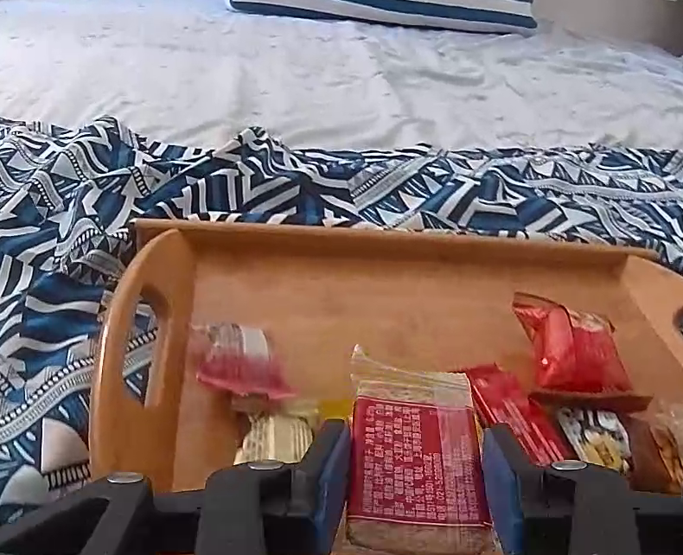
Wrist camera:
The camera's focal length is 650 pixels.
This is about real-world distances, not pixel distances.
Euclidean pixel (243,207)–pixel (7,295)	190mm.
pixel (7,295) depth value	355mm.
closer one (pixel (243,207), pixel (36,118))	Pixel (243,207).
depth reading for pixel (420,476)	138mm.
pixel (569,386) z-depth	299mm.
